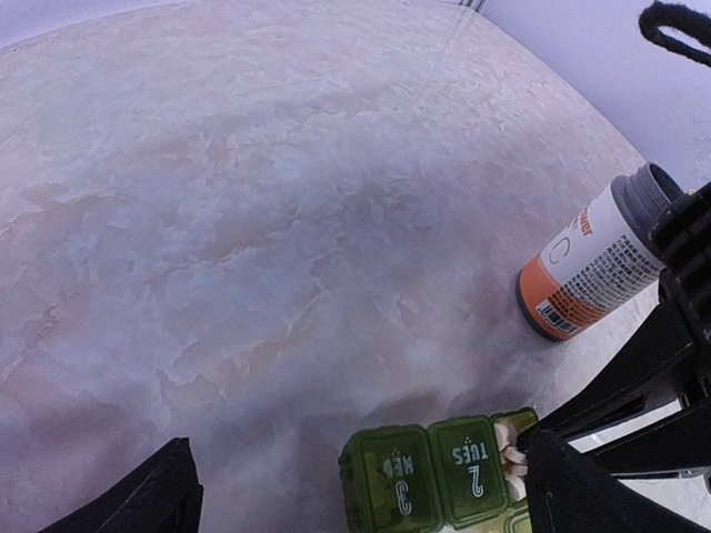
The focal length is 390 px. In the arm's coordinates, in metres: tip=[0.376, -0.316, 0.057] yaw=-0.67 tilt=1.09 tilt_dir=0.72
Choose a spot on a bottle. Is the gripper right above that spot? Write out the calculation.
Bottle: at (598, 261)
Where the gripper would land: (319, 475)
Offset right in the image ≈ 0.115 m
Offset up in the image ≈ 0.080 m
Image right, in the arm's axes = (cos(yaw), sin(yaw)) = (cos(-0.67), sin(-0.67)) = (0.784, -0.621)
Image up, in the arm's axes = (-sin(yaw), cos(yaw)) = (0.621, 0.784)
Move = offset right × image right + offset up × image up = 0.115 × (0.784, -0.621) + 0.080 × (0.621, 0.784) = (0.140, -0.009) m
Target = tip + move = (0.376, -0.316) + (0.140, -0.009) = (0.516, -0.325) m
Distance to move = √(0.140² + (-0.009)²) = 0.140 m
Lined up (within 0.02 m)? 0.140 ≥ 0.02, so no
